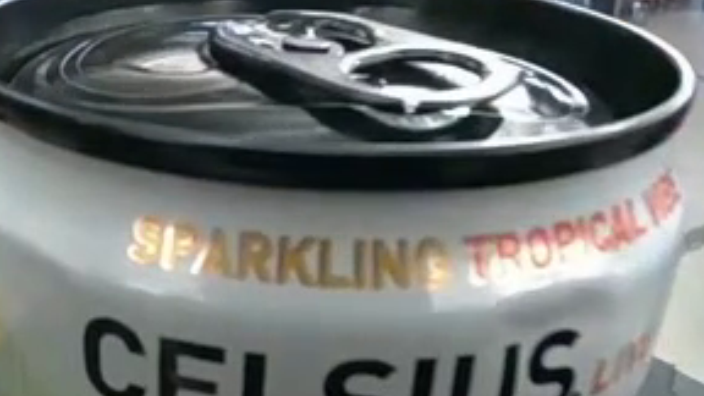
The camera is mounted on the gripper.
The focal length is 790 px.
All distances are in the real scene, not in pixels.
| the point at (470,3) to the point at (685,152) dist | 401.5 cm |
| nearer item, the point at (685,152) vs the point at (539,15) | The point at (539,15) |
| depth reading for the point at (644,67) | 6.7 cm |
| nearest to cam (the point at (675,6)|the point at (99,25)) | The point at (99,25) |
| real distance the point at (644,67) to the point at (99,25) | 4.7 cm |
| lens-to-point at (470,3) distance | 8.0 cm |
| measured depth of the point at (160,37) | 7.2 cm |
